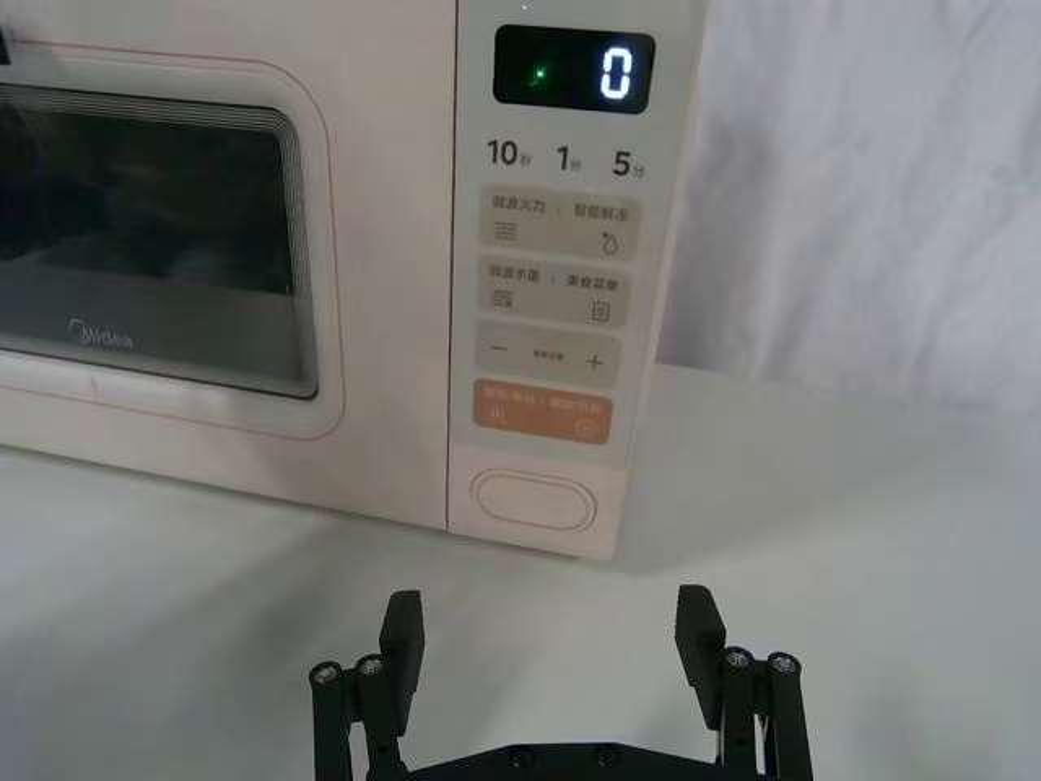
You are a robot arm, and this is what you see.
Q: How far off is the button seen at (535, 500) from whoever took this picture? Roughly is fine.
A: 29 centimeters from the camera.
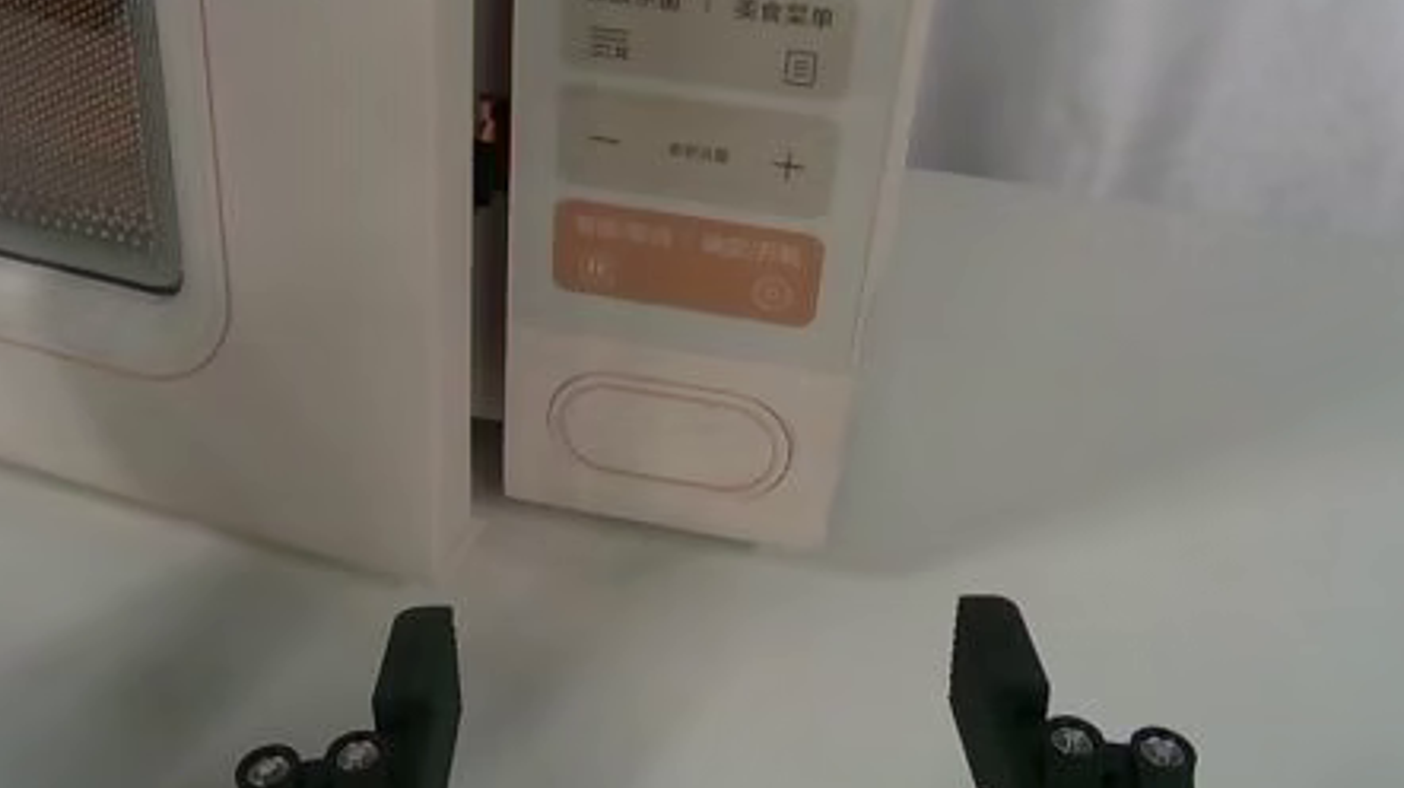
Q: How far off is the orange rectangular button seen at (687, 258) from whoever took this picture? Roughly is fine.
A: 27 centimeters from the camera.
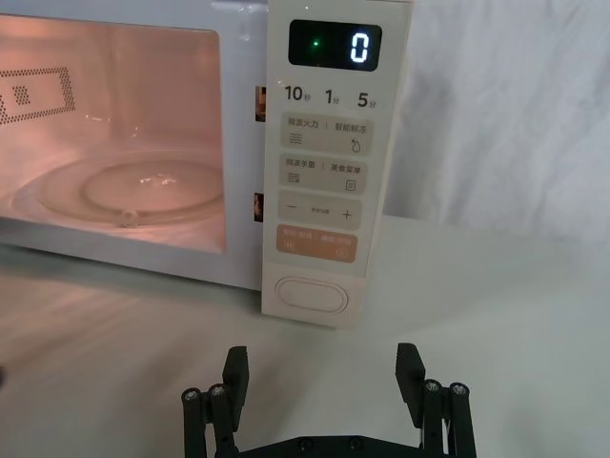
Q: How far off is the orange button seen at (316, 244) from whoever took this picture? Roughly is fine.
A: 27 centimeters from the camera.
